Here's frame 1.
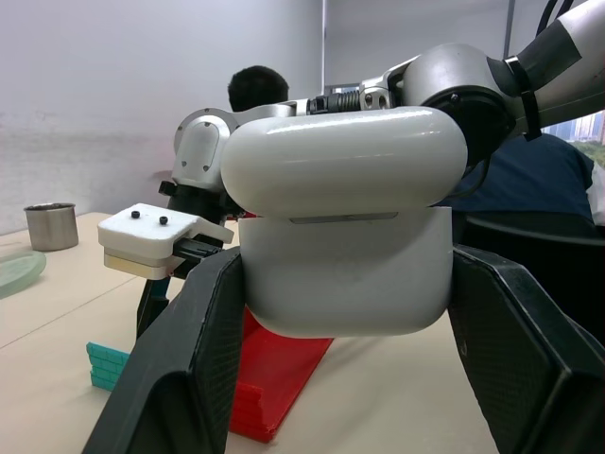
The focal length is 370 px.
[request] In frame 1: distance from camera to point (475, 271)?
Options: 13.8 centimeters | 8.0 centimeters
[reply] 8.0 centimeters
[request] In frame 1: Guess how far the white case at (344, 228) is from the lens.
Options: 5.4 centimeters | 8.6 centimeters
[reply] 8.6 centimeters
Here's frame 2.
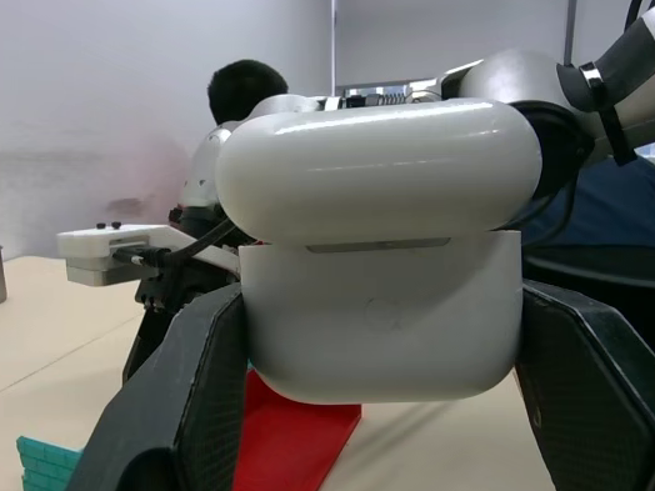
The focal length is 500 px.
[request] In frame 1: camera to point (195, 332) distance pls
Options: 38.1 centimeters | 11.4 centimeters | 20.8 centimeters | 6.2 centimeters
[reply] 6.2 centimeters
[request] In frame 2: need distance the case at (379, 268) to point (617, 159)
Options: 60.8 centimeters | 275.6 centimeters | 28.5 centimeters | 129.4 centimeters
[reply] 28.5 centimeters
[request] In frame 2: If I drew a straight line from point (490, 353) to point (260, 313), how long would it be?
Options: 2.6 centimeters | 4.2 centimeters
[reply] 4.2 centimeters
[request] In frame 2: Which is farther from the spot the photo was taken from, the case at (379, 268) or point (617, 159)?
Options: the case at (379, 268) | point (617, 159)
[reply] point (617, 159)
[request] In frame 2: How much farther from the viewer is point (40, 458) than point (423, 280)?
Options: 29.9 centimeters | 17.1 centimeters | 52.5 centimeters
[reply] 17.1 centimeters
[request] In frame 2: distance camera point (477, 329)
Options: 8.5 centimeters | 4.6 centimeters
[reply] 8.5 centimeters
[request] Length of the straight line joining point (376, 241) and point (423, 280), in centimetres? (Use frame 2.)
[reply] 1.1 centimeters
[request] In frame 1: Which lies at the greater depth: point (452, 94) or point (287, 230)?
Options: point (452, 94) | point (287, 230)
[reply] point (452, 94)
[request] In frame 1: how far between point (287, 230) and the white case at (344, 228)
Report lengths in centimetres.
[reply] 1.3 centimeters
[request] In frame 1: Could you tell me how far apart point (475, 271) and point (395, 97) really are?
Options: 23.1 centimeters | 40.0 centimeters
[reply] 23.1 centimeters
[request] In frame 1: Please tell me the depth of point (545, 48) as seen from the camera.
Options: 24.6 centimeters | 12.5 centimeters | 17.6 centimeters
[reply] 24.6 centimeters
